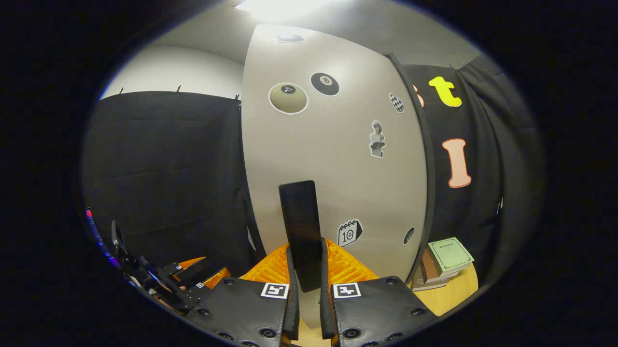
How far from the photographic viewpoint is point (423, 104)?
0.189 metres

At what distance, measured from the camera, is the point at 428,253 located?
6.42 inches

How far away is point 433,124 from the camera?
18.3 cm

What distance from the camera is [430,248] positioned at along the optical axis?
0.162m

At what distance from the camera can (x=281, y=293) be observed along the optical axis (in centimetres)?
6.2

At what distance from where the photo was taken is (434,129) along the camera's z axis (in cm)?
18.5
